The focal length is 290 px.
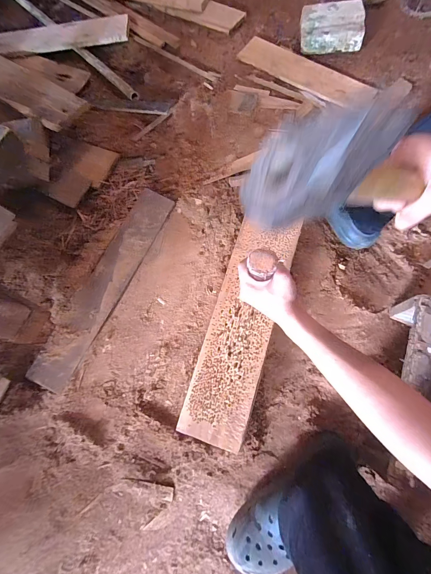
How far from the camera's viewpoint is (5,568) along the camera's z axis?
1.919ft

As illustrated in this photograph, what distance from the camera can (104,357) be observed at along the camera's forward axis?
0.638m

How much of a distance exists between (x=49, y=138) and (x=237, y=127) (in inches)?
19.08

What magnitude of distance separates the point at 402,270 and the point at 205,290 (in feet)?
1.488

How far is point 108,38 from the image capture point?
0.839 metres

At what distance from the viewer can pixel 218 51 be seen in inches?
33.28

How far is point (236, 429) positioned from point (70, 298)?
0.444 meters

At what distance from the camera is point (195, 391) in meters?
0.551

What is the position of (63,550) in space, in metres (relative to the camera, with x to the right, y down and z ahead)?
(-0.274, 0.478, 0.584)

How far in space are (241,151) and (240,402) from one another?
609 millimetres

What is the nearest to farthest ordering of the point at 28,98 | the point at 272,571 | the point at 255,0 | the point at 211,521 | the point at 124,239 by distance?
the point at 272,571 < the point at 211,521 < the point at 124,239 < the point at 28,98 < the point at 255,0

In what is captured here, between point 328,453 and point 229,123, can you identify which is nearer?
point 328,453

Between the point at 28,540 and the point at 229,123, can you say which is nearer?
the point at 28,540

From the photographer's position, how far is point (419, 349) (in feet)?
1.478

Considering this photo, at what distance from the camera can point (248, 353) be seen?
546 millimetres

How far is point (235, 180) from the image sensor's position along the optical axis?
27.90 inches

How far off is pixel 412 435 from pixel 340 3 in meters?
1.038

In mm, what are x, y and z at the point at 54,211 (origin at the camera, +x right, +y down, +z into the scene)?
(-404, -197, 743)

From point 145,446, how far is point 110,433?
0.075m

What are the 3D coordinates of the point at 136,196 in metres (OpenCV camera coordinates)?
(-0.196, -0.230, 0.717)

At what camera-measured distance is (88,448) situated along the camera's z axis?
0.606 metres

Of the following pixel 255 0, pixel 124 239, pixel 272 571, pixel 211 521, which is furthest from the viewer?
pixel 255 0

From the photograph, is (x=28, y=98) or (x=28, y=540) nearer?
(x=28, y=540)
